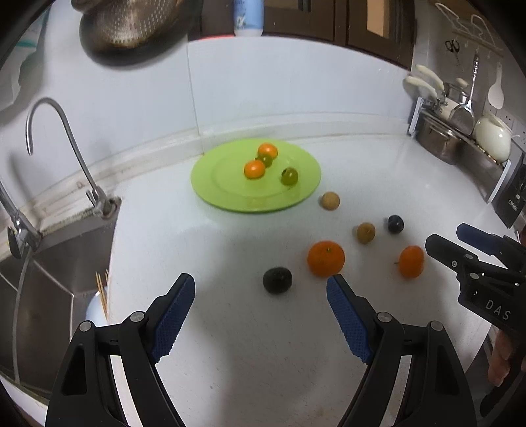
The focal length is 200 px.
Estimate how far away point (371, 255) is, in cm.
23.0
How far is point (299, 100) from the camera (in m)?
0.391
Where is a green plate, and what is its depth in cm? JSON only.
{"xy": [230, 194], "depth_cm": 29.8}
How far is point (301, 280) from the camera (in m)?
0.212
